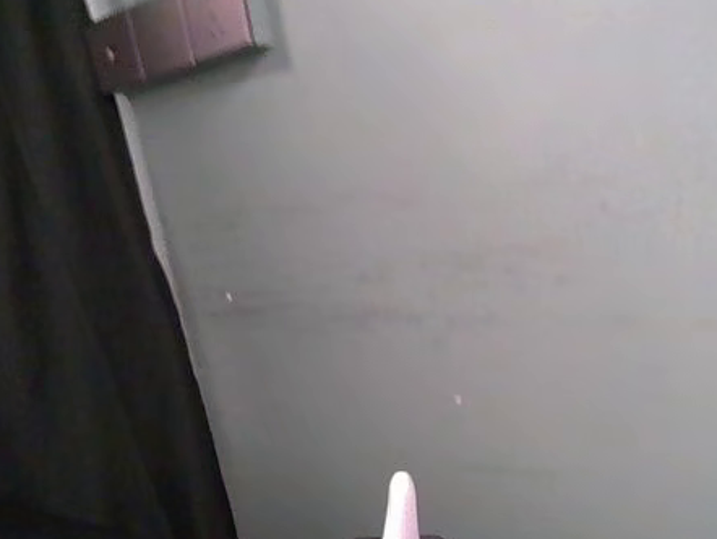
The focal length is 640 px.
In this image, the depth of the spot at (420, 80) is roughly 69.5 cm.
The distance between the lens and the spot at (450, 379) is 75.9 cm.
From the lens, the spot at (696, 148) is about 58.4 cm away.
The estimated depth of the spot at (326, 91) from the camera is 75.3 cm.
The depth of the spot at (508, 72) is 65.0 cm.
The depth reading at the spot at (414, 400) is 79.0 cm.
